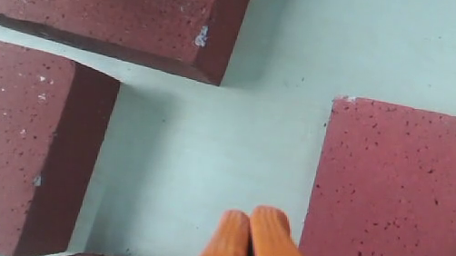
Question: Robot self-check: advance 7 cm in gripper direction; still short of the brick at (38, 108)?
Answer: yes

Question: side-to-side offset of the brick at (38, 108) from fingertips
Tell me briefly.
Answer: Should be 12.6 cm left.

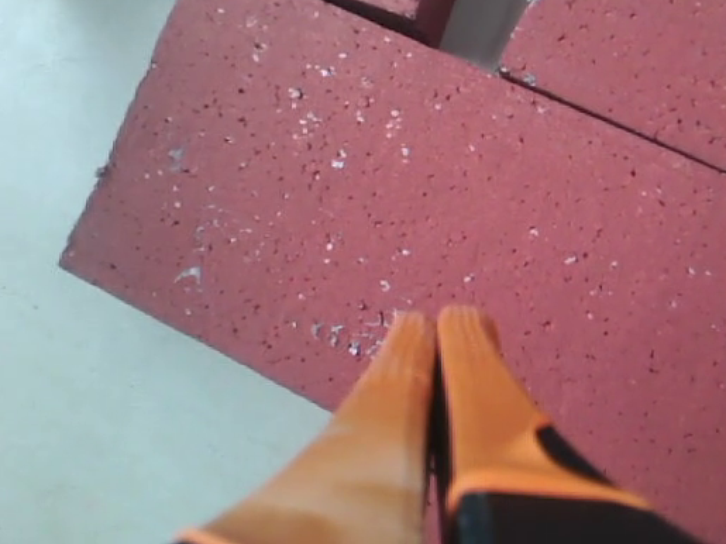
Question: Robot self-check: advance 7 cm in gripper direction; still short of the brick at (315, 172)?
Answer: yes

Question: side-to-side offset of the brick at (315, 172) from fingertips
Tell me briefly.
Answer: Should be 4.0 cm left.

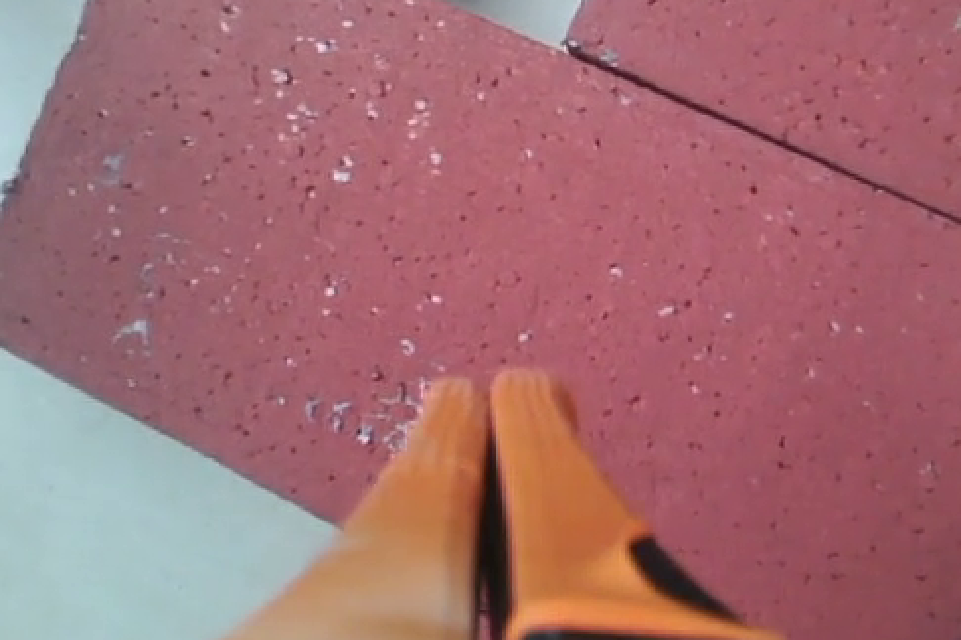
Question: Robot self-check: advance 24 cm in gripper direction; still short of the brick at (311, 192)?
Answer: no

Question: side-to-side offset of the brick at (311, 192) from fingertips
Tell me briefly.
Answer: Should be 4.2 cm left.

